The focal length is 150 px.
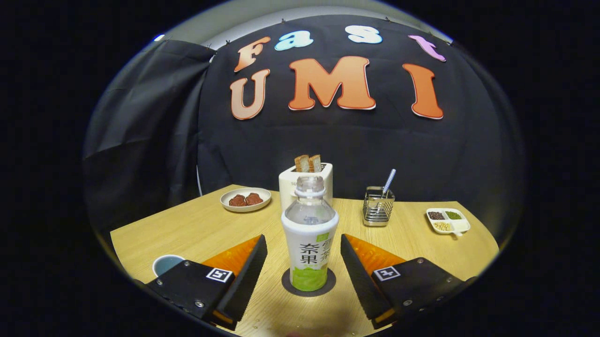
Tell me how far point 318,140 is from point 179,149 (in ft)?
2.866

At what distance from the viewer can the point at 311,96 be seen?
54.9 centimetres

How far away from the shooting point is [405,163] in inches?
18.96

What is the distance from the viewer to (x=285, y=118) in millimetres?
622

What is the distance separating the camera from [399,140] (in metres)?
0.469

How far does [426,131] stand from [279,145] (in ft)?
2.037

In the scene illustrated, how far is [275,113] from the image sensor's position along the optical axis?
2.077 ft

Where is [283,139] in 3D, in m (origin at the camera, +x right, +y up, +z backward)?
(-0.087, 0.174, -0.650)

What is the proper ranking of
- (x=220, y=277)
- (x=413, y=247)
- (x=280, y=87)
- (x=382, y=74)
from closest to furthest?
1. (x=220, y=277)
2. (x=413, y=247)
3. (x=382, y=74)
4. (x=280, y=87)

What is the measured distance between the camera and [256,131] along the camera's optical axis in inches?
27.30

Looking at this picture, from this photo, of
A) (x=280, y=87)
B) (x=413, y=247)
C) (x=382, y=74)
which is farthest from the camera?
(x=280, y=87)

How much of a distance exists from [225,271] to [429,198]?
0.698m

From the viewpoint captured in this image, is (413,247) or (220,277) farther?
(413,247)

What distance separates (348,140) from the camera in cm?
54.6

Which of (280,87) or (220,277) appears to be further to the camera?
(280,87)

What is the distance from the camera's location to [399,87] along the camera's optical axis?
407 millimetres

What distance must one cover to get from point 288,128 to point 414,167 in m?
0.544

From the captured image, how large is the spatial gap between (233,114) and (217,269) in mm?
865

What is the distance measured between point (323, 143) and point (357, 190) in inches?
9.94

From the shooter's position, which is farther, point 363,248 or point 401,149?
point 401,149

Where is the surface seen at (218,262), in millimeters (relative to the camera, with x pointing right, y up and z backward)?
(-63, -75, -82)

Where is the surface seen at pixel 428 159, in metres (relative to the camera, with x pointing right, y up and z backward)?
(0.472, 0.066, -0.438)

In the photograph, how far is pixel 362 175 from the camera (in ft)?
1.829
